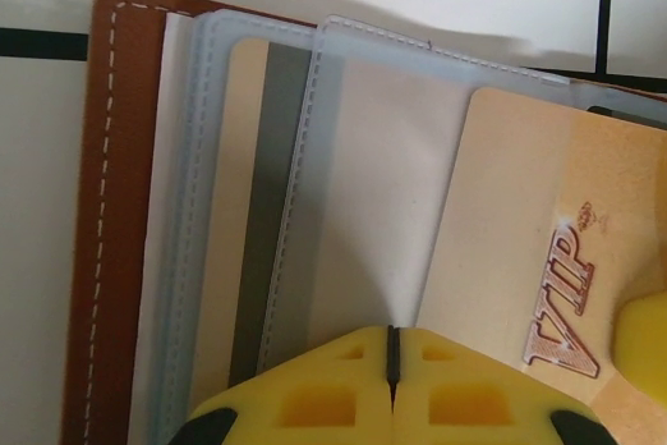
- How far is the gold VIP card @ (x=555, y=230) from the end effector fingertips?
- Approximately 3.8 cm
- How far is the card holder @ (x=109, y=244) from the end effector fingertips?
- Approximately 5.2 cm
